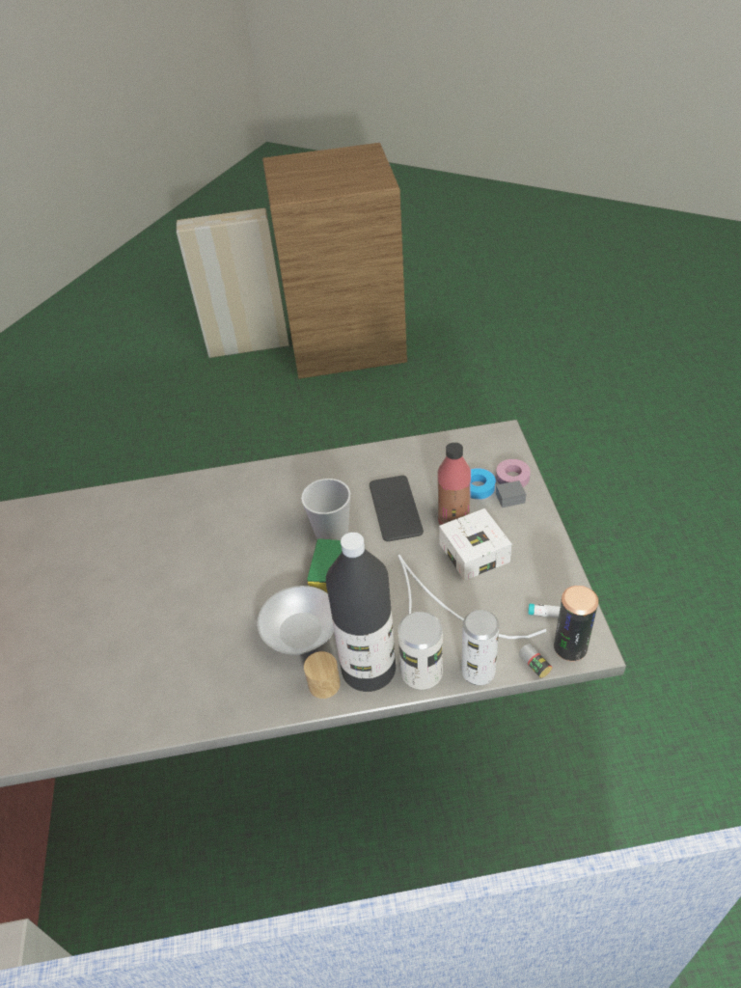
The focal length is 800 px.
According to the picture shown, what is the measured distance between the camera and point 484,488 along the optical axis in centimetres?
151.8

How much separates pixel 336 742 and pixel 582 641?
3.118 ft

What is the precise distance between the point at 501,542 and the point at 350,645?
35.8 cm

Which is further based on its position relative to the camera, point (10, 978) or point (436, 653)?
point (436, 653)

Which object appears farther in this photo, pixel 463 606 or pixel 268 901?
pixel 268 901

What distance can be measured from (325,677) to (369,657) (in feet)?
0.268

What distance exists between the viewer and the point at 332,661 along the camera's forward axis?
4.061 feet

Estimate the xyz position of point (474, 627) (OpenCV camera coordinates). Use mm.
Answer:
(150, 194, 1167)

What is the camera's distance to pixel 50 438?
9.434 ft

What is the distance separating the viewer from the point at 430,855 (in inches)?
70.42

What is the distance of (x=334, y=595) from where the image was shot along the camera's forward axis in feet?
3.608

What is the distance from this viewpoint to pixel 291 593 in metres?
1.364

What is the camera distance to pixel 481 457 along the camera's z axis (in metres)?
1.604

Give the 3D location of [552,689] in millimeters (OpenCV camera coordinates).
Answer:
(464, 498, 2052)

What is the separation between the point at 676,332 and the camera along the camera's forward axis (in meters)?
3.061

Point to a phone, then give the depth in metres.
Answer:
(396, 508), 1.512 metres

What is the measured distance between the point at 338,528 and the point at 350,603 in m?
0.356

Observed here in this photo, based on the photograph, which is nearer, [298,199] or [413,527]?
[413,527]
